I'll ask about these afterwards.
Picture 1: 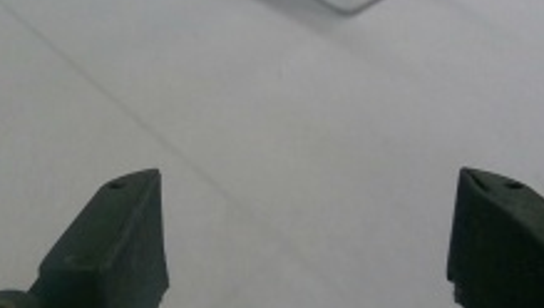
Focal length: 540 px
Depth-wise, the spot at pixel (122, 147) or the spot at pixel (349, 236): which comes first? the spot at pixel (349, 236)
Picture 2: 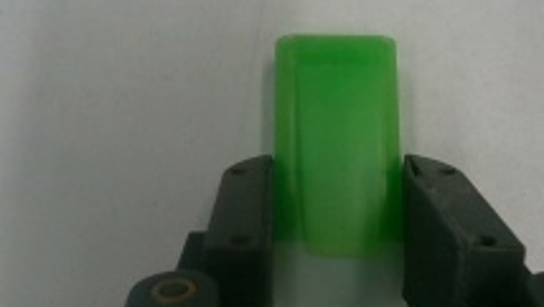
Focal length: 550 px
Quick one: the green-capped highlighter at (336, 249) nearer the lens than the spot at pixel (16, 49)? yep
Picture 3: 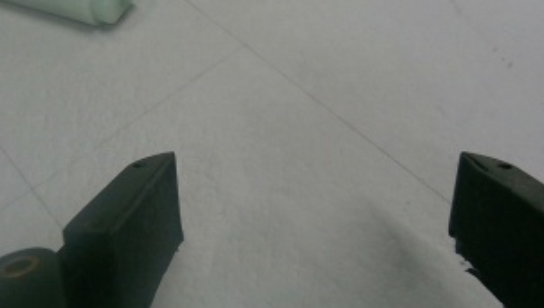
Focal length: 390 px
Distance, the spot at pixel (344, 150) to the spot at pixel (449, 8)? 93 millimetres
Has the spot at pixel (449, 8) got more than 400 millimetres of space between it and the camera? nope
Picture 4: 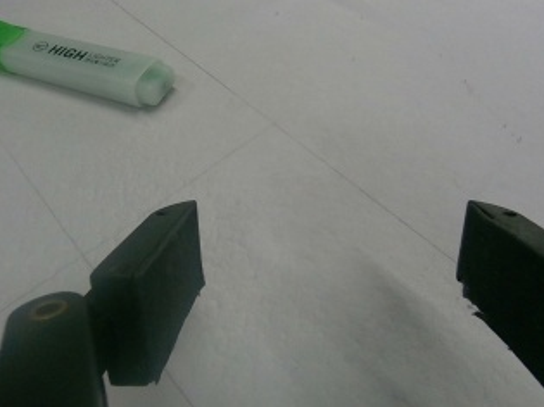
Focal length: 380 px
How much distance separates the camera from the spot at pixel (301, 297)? 126 millimetres
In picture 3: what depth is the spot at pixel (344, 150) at 136 millimetres
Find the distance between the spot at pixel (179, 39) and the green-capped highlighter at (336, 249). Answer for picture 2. 62 millimetres
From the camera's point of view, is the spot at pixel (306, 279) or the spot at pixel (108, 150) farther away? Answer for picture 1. the spot at pixel (108, 150)
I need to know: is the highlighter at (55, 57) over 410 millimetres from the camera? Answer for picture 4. nope
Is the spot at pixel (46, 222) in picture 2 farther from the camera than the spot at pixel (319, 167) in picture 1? nope
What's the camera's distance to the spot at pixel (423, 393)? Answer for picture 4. 108 millimetres
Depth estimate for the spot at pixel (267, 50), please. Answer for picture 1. 252 millimetres
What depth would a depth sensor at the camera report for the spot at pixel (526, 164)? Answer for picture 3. 135 millimetres
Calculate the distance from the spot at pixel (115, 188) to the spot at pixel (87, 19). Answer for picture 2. 38 millimetres
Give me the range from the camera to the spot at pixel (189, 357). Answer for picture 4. 117 millimetres
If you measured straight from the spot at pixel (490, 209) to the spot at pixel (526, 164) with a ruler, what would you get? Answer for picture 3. 71 millimetres
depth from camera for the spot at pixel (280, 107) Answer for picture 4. 174 millimetres
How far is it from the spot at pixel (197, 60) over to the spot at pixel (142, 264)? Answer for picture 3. 100 millimetres
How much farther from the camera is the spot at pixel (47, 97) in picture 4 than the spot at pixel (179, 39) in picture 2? 64 millimetres
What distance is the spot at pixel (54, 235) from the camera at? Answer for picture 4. 143 millimetres
